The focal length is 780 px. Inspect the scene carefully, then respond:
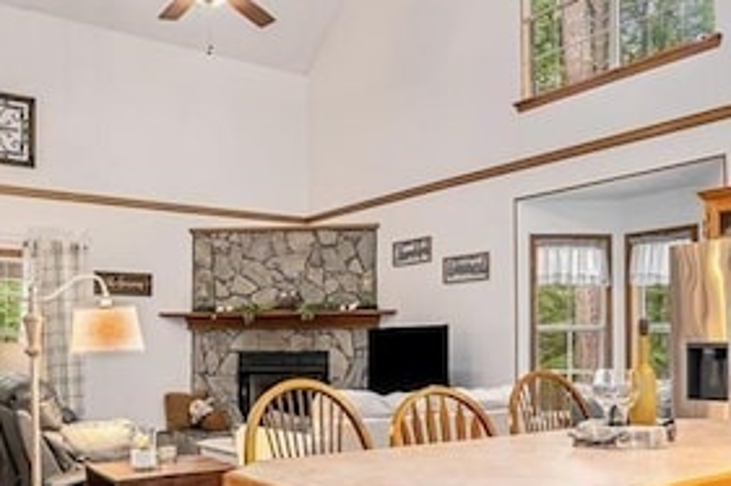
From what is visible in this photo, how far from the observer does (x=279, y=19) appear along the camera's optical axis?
31.1ft

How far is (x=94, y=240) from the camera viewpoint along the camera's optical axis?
876cm

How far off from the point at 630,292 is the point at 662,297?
31cm

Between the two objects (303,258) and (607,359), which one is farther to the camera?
(303,258)

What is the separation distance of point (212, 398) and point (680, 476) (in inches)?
308

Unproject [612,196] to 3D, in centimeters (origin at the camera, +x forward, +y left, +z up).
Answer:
(673, -219, 40)

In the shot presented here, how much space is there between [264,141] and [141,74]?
60.9 inches

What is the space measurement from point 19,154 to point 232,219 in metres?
2.31

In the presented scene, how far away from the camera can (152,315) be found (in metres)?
8.96

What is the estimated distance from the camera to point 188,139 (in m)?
9.46

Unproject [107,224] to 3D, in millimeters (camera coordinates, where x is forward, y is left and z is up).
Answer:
(8843, 2732, 149)

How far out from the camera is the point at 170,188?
366 inches

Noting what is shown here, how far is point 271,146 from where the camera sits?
9.99 metres

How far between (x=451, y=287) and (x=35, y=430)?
4.46 meters

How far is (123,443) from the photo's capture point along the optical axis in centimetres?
481

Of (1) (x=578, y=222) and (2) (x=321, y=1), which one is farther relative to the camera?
(2) (x=321, y=1)

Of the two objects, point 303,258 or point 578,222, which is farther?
point 303,258

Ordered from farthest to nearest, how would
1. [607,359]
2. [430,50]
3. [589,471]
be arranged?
[430,50]
[607,359]
[589,471]

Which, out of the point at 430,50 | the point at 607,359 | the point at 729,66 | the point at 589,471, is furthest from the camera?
the point at 430,50

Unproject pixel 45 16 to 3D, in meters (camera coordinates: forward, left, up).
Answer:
(8.76, 3.24, 2.28)

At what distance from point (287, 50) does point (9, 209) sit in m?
3.67

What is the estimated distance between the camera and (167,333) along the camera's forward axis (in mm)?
9031

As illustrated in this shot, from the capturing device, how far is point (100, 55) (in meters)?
9.04
